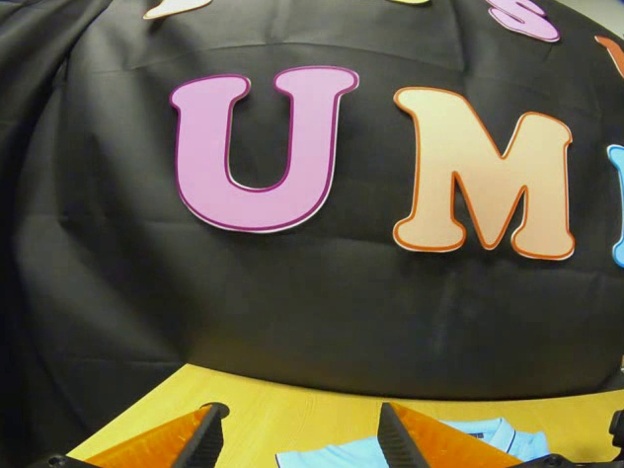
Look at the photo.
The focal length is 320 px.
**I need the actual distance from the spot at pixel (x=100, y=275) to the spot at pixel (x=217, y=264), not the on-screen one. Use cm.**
About 26.7cm apart.

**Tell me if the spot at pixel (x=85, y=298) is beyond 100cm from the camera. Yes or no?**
no

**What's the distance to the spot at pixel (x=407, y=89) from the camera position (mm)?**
That's 445mm.

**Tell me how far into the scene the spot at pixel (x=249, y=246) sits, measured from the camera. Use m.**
0.484m.

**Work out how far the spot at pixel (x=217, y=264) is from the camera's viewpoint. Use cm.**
49.6cm or so.

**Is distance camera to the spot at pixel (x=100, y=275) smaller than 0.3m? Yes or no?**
no

